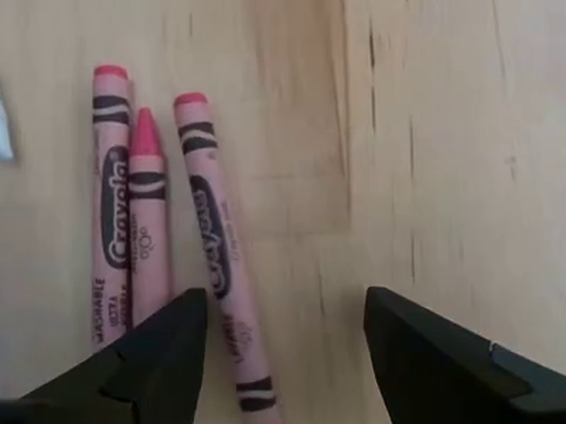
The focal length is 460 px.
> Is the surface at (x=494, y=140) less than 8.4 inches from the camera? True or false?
True.
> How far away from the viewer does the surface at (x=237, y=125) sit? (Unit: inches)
The camera is 4.4 inches from the surface at (x=237, y=125).
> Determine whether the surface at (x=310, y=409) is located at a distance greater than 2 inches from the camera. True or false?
True.
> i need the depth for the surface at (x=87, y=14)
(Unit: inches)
Looks like 4.4 inches.
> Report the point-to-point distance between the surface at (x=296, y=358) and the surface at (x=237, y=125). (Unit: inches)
Looks like 2.2 inches.
